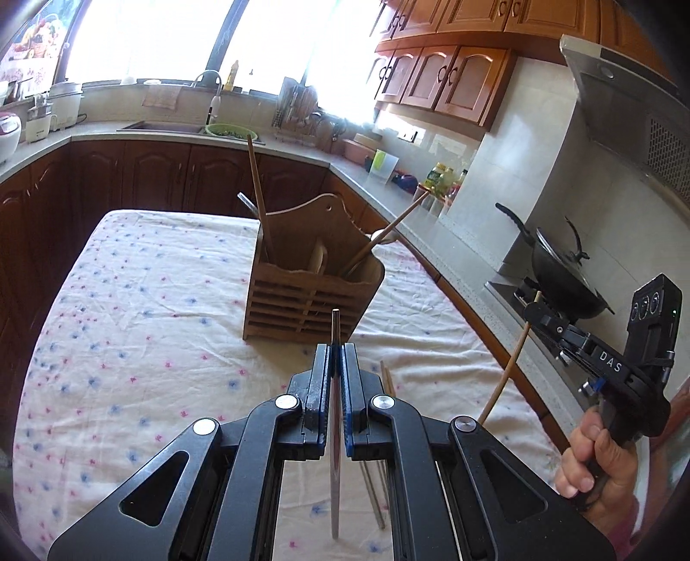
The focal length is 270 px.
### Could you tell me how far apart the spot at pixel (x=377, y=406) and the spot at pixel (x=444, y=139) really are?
161.6 cm

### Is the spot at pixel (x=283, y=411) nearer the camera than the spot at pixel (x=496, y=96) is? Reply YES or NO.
YES

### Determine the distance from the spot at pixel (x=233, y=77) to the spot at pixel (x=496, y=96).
148.4 cm

